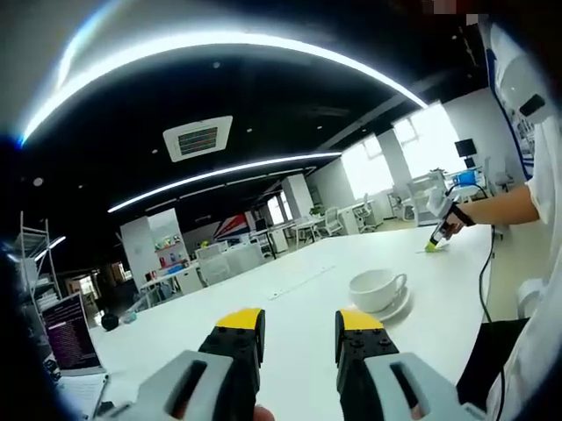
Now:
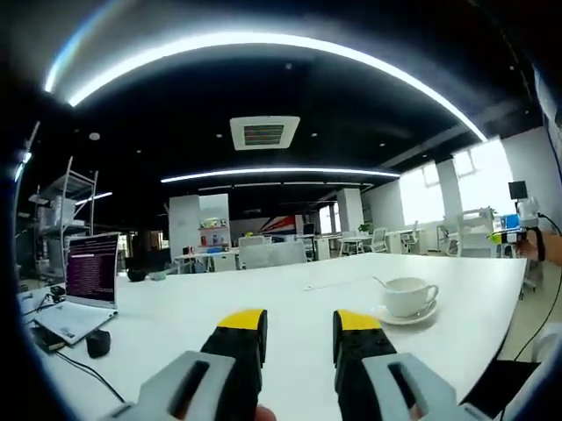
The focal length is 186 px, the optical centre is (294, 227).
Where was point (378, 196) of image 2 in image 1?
[323, 176]
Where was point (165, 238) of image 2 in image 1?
[126, 268]
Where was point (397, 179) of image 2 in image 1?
[339, 157]
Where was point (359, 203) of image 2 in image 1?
[305, 188]
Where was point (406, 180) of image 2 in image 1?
[348, 156]
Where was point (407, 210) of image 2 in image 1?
[354, 184]
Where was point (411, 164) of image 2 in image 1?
[351, 140]
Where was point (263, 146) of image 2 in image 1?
[200, 152]
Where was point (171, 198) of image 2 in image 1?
[122, 226]
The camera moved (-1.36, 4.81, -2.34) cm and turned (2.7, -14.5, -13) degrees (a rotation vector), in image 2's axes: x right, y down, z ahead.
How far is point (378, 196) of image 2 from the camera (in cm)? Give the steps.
Match in image 1: (323, 176)
Lens distortion: too large to triangulate
Estimated depth ≈ 627.7 cm
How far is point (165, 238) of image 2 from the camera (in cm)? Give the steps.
Match in image 1: (126, 268)
Lens distortion: too large to triangulate
Estimated depth ≈ 455.3 cm
